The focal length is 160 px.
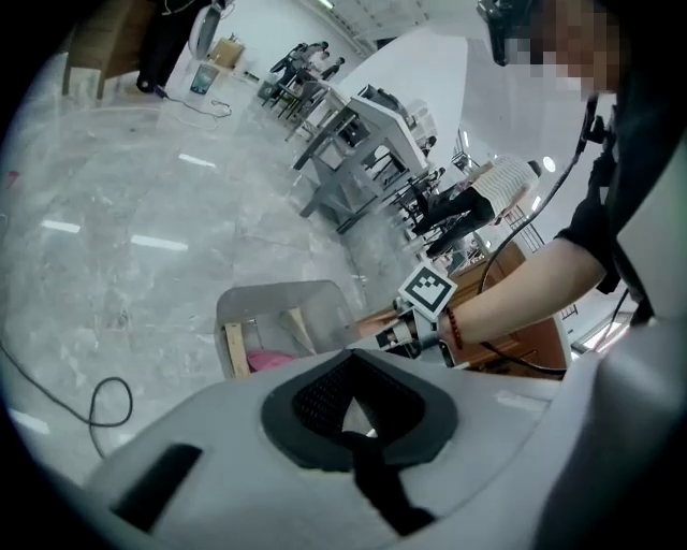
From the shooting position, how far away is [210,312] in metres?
0.401

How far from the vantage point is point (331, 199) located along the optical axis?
94.8 centimetres

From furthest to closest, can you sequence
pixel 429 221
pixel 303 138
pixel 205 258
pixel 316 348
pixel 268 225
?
pixel 303 138, pixel 429 221, pixel 268 225, pixel 316 348, pixel 205 258

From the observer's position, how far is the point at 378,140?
672mm

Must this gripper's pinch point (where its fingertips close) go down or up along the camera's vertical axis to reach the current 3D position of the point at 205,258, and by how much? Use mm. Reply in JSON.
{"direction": "up", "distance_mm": 95}

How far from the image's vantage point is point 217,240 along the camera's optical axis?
0.515 m

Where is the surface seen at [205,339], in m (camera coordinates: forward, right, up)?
(0.354, -0.416, -0.201)

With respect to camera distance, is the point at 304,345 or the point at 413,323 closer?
the point at 413,323

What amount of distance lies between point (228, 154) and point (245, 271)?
830 millimetres

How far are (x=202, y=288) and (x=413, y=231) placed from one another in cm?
177.0

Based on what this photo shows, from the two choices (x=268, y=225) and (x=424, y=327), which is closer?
(x=424, y=327)

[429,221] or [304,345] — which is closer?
[304,345]

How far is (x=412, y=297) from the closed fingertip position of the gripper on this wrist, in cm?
13.7

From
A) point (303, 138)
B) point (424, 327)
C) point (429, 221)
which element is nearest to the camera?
point (424, 327)

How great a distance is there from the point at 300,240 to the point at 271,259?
24.6 cm

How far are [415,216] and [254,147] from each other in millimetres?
2440

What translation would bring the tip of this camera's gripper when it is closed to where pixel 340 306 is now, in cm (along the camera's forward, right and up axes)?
(43.1, -3.8, -7.0)

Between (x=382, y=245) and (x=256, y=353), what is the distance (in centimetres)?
91.1

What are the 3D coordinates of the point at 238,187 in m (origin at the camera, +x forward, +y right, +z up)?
(0.700, -0.584, 0.438)

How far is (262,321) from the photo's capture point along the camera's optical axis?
50.4 centimetres

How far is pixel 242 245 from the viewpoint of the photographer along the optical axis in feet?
1.933

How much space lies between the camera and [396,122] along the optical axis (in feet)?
1.960

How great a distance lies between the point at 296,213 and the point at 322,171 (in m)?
0.496

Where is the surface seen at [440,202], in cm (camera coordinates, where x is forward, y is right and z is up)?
(207.3, 131.8, 98.8)

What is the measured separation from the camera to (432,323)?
0.668 feet

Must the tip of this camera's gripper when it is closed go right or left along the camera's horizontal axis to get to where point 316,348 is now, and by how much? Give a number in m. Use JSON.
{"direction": "left", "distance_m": 0.140}

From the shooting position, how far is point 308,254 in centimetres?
87.0
